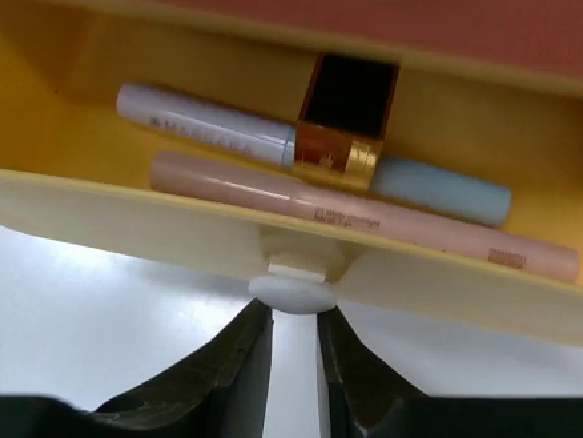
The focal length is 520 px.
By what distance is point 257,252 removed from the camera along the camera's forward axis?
12.6 centimetres

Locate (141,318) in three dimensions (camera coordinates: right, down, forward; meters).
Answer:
(-0.069, 0.047, 0.244)

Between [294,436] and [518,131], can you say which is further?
[294,436]

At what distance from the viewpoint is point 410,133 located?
7.37 inches

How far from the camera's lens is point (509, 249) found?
0.487 ft

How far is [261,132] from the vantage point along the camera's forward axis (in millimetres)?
163

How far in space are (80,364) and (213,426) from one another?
0.20 meters

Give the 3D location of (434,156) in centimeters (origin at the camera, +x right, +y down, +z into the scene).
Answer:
(5.1, -2.2, 18.5)

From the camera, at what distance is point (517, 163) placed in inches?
7.30

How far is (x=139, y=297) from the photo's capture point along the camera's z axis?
0.25m

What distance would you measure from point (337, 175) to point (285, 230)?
6.0 cm

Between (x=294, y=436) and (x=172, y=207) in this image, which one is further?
(x=294, y=436)

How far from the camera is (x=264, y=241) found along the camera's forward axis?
0.375 ft

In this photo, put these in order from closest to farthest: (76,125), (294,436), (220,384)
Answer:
(220,384) → (76,125) → (294,436)

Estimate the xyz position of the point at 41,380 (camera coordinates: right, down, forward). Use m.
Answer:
(-0.114, 0.074, 0.238)

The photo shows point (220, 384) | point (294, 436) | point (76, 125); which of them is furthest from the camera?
point (294, 436)

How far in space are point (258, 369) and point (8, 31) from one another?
11.6 centimetres

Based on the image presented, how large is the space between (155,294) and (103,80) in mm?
104

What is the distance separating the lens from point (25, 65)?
0.516 feet

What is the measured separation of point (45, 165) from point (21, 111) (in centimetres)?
1.9

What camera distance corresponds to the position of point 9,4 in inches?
5.77

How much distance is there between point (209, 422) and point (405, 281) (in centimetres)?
7.0

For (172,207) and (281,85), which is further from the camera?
(281,85)
